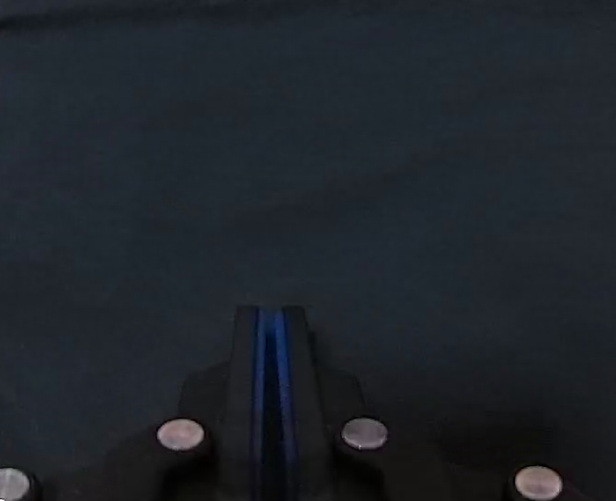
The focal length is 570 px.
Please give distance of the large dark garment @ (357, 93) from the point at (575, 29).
The distance separating the large dark garment @ (357, 93) and the point at (575, 29) is roughly 7 cm.
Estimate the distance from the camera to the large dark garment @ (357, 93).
The camera sees the large dark garment @ (357, 93) at a depth of 15 cm.
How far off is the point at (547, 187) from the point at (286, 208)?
A string stretched from the point at (286, 208) to the point at (547, 187) would measure 7 cm.
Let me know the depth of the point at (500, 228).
Along the camera's viewing axis, the point at (500, 228) is 13 cm out.
